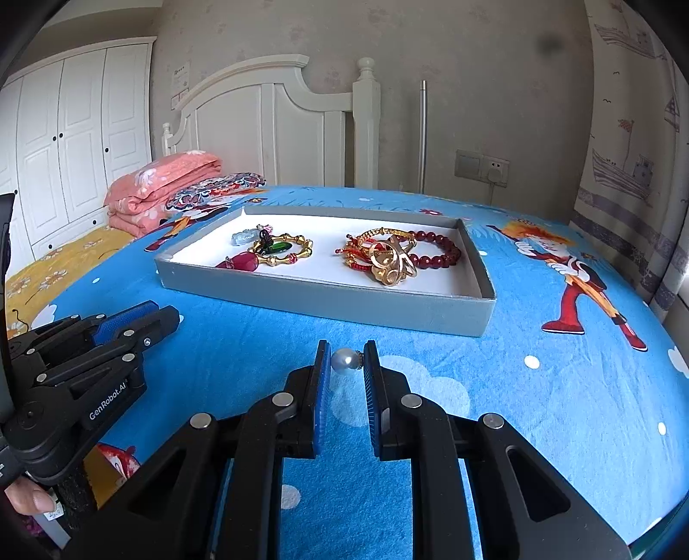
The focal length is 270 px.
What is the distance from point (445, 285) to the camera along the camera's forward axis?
8.67 inches

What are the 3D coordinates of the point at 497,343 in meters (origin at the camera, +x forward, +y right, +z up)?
(0.161, 0.105, -0.041)

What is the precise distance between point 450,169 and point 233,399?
2.793 ft

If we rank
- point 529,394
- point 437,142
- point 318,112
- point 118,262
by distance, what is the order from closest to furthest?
point 529,394 < point 118,262 < point 437,142 < point 318,112

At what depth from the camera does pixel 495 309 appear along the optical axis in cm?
19.4

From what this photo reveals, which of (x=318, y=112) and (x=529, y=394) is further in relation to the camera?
(x=318, y=112)

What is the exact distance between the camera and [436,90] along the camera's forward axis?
636mm

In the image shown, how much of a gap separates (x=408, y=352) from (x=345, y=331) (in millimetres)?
44

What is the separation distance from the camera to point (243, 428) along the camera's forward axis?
0.06m

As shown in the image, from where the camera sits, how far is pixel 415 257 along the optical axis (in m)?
0.24

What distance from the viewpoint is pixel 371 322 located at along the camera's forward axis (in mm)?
179

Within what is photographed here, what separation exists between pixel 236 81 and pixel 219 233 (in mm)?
1091

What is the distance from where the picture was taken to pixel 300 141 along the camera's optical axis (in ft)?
2.95

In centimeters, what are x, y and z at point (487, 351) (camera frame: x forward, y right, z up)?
(15.5, 9.4, -4.4)

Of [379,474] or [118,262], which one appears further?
[118,262]

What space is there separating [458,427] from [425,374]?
0.08 metres

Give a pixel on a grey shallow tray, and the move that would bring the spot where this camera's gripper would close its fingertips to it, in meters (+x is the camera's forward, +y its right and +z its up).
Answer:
[323,301], offset (0.049, -0.016, 0.025)

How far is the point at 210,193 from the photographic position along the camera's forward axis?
0.70 meters

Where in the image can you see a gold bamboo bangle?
[297, 252]
